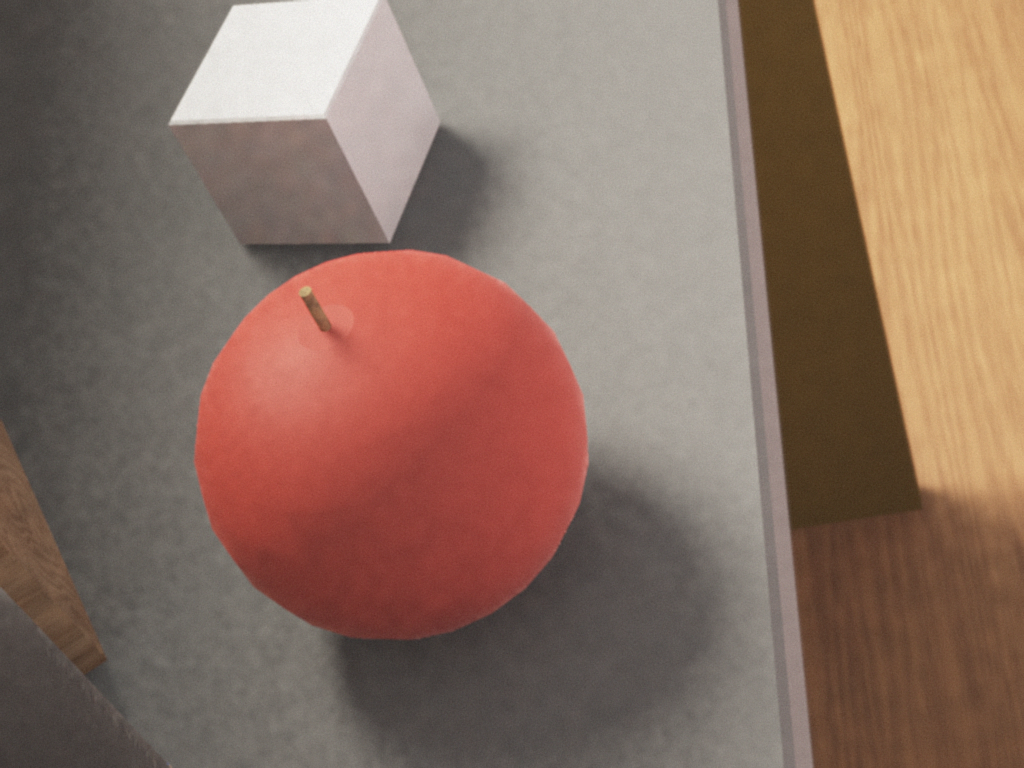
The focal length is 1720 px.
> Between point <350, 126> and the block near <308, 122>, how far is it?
1.2 cm.
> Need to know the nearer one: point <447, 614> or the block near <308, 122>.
Point <447, 614>.
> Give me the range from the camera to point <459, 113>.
47.5 cm.
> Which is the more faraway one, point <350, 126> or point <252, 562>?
Point <350, 126>.
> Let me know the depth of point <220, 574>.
39.4 cm.
